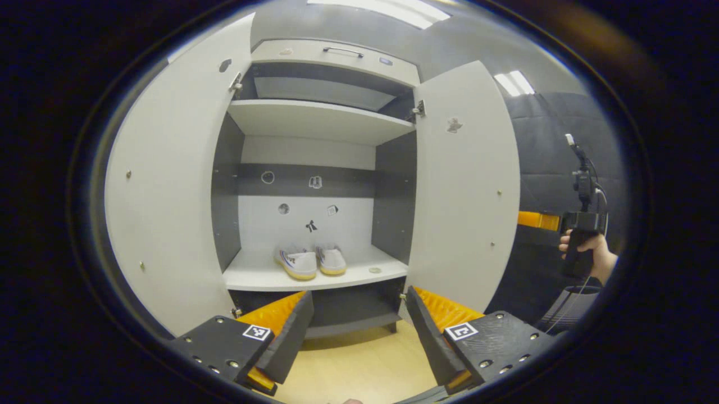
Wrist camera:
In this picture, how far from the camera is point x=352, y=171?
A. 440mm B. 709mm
B.
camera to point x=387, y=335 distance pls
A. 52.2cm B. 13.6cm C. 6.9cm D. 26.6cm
A.
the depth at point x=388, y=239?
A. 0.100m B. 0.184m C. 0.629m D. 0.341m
C.
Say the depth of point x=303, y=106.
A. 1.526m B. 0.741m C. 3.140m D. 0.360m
D.
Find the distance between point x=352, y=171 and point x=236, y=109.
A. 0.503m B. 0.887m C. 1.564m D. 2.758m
A.
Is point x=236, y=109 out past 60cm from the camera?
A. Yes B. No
B.
